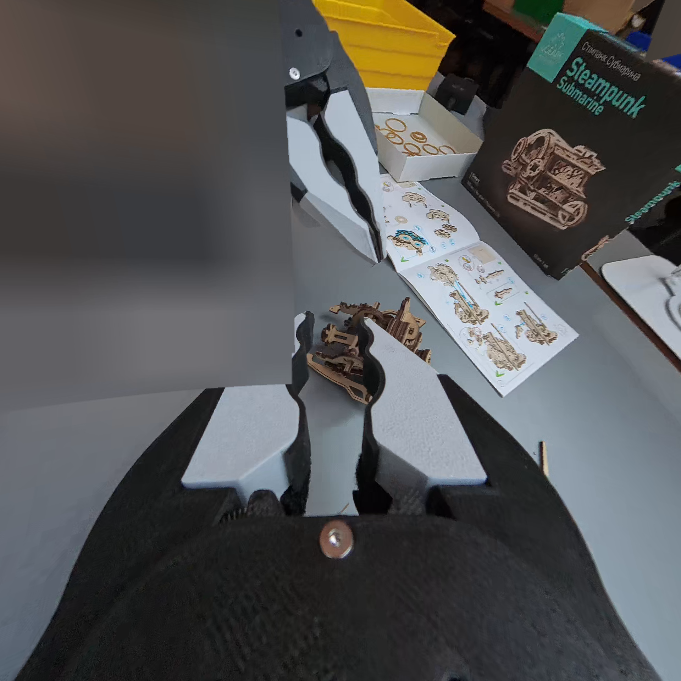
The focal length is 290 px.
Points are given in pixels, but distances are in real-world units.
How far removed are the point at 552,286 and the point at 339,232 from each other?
0.30 m

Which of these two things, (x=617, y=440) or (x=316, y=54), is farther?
(x=617, y=440)

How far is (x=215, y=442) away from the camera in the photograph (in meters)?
0.07

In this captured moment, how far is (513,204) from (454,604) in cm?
43.2

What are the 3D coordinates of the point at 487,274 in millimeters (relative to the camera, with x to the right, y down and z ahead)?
(165, -74, 322)

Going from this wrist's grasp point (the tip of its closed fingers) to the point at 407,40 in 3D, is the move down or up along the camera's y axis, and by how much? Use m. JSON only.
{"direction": "up", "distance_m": 0.415}

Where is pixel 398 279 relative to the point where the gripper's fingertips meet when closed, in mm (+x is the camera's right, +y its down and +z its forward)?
(61, -50, 141)

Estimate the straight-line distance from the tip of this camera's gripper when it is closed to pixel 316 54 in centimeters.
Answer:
15.1

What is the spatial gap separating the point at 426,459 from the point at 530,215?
1.289ft

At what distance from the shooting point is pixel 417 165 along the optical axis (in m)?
0.37

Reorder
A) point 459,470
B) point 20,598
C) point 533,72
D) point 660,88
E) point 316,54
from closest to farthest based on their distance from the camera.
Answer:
1. point 459,470
2. point 20,598
3. point 316,54
4. point 660,88
5. point 533,72

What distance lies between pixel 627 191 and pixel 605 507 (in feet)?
0.91

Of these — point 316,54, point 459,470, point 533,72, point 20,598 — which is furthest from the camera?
point 533,72

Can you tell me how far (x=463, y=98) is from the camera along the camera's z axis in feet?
1.76

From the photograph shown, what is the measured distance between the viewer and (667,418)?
0.28 m

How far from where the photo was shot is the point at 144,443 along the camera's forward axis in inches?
6.83

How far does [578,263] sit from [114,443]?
1.486ft

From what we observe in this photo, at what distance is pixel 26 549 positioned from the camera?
0.459 feet

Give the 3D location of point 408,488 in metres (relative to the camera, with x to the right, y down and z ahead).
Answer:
(0.016, 0.034, 0.066)

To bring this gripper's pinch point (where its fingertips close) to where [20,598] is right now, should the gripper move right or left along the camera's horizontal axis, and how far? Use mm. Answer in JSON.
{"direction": "left", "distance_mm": 146}

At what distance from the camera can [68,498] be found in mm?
153

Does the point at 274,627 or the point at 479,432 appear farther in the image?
the point at 479,432

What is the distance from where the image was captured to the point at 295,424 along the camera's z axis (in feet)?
0.25

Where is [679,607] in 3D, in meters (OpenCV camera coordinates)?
(0.229, 0.180, 0.193)

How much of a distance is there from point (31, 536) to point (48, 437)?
0.05m

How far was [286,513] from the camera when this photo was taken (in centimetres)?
17.1

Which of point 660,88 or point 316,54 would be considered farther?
point 660,88
